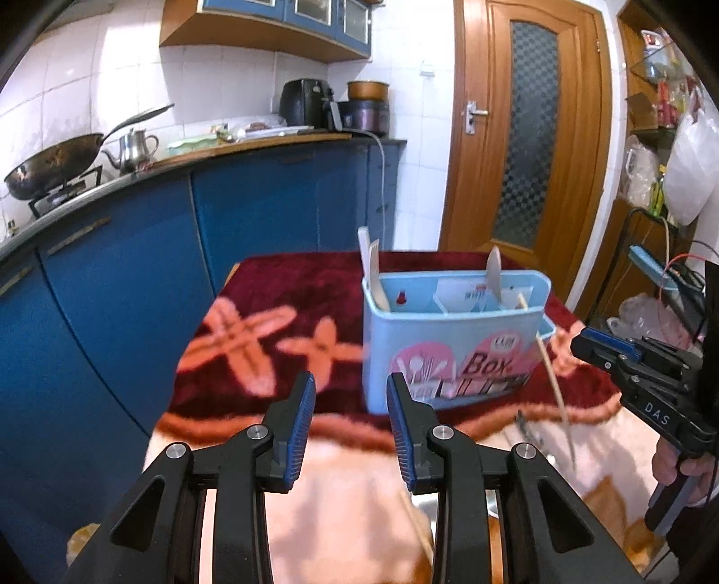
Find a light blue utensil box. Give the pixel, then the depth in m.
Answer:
(454, 341), 0.194 m

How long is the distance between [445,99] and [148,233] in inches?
57.47

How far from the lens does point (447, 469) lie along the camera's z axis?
0.063 metres

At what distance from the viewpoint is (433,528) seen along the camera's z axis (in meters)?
0.149

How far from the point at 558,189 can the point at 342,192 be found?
108.9cm

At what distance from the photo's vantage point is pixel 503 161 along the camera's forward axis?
3.558ft

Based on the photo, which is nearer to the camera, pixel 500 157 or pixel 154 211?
pixel 154 211

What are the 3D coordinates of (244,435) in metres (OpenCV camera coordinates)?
(-0.033, 0.039, 0.074)

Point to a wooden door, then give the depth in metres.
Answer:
(525,130), 0.947 metres

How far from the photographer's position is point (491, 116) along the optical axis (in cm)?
97.7

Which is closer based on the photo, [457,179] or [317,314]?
[317,314]

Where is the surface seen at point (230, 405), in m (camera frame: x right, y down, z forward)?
(-0.118, 0.095, 0.237)

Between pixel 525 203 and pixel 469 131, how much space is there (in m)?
0.462

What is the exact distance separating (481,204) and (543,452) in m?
1.353

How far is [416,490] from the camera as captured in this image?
6.5 centimetres

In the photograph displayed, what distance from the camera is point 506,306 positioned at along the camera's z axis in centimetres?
26.0

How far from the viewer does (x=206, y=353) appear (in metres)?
0.282

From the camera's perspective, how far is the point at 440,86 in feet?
3.492

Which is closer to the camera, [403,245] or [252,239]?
[252,239]
